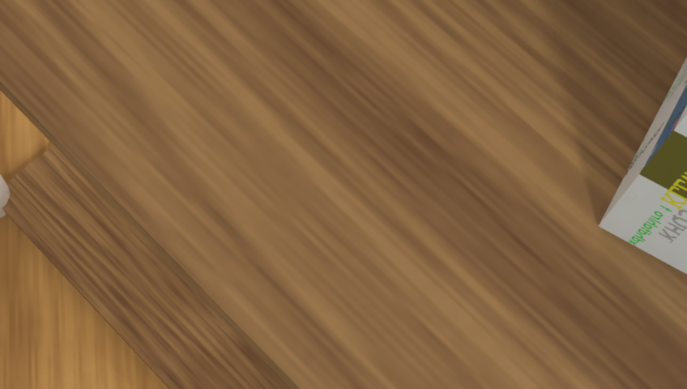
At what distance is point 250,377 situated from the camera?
467 millimetres

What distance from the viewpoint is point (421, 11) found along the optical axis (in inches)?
9.03

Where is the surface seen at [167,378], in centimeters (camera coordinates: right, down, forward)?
(-8.2, 8.6, 46.5)

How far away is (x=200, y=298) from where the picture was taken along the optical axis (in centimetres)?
48.1

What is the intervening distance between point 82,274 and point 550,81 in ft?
1.040

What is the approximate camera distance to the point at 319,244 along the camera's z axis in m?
0.206

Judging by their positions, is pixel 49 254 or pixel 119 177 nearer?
pixel 119 177

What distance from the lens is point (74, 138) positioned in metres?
0.212

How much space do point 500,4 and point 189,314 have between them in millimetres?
288

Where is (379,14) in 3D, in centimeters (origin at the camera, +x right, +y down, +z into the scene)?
(0.8, -4.1, 22.8)

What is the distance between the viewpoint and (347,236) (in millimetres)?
207

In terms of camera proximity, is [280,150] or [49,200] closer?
[280,150]

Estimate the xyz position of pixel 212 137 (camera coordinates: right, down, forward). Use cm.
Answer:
(-2.8, -1.2, 21.4)

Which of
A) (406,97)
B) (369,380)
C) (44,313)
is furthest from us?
(44,313)

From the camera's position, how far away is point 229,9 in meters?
0.227

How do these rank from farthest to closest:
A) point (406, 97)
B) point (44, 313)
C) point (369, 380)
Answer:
point (44, 313), point (406, 97), point (369, 380)

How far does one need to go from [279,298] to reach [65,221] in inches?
12.48

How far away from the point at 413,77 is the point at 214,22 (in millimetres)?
47

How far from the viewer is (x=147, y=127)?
0.214 meters

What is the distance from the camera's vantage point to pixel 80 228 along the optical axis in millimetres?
491

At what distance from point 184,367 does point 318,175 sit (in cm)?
27.8

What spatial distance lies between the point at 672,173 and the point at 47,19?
137mm

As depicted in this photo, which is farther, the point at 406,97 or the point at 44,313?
the point at 44,313
